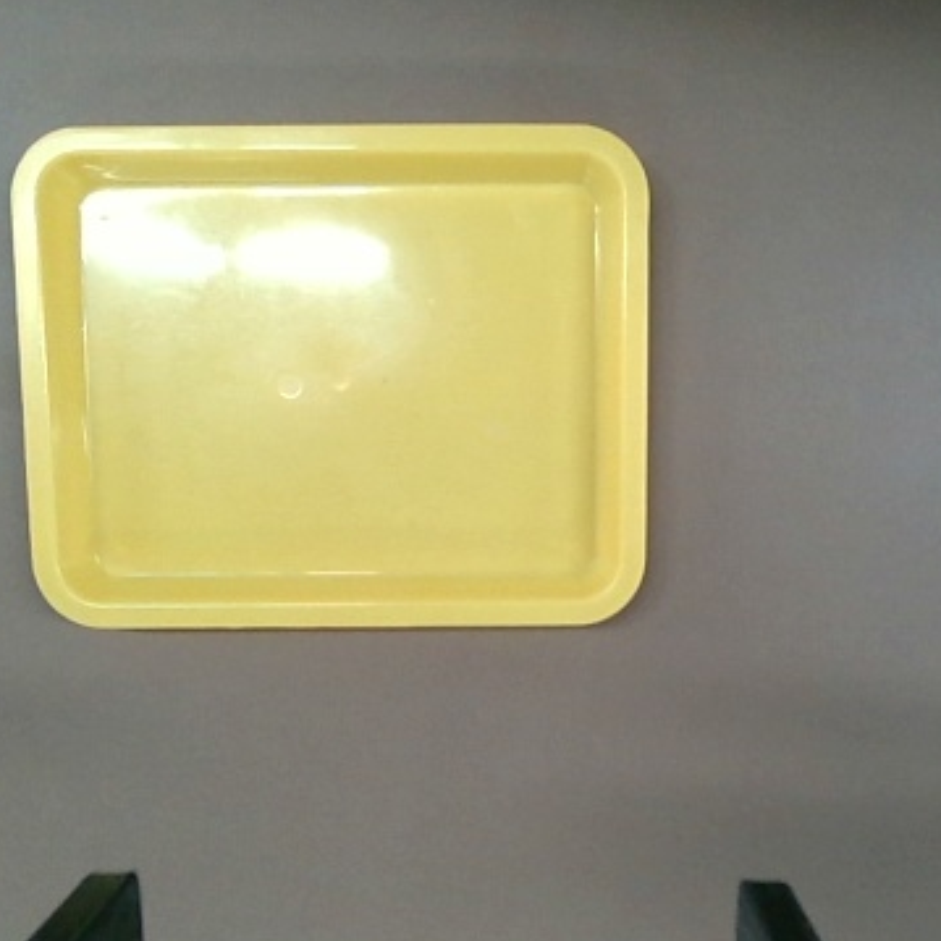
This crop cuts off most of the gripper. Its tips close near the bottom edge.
Input: how far is the yellow tray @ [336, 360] off the gripper centerline, left or right? [inches] Roughly is fine. Use signs: + is right.
Output: -3
Input: Vertically, in the gripper's view, how far is the yellow tray from the jaws' center line? [inches] Roughly is fine. Use signs: + is down.
Output: -4
Input: How far does the TCP still need to travel forward to reach the level of the yellow tray? [inches] Roughly is fine.
Output: 16
